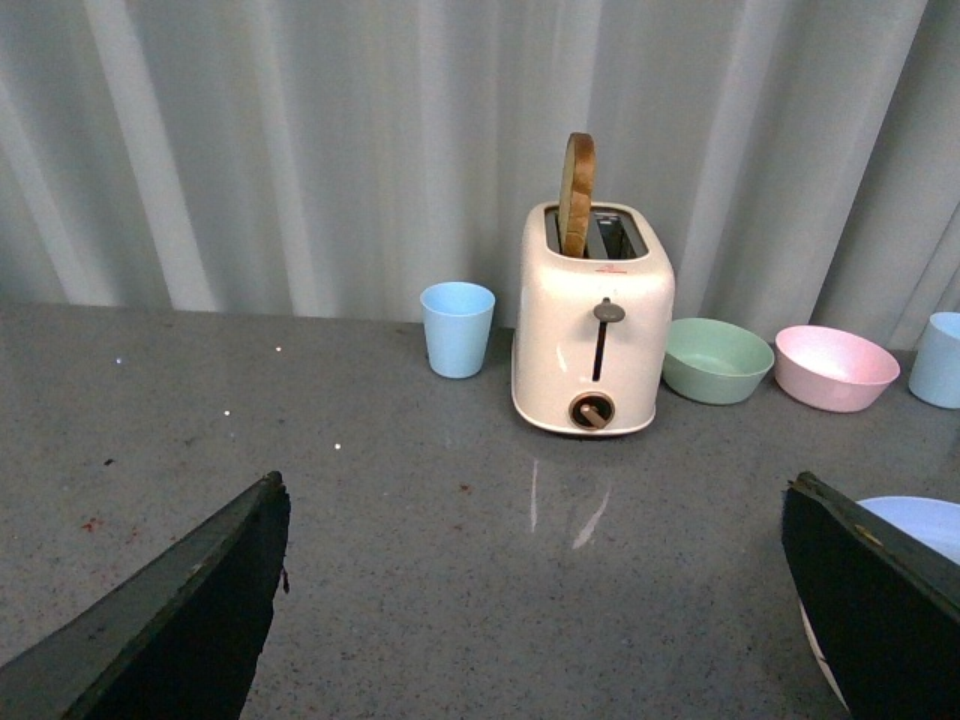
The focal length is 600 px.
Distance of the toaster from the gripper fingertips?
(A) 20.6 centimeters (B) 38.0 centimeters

(B)

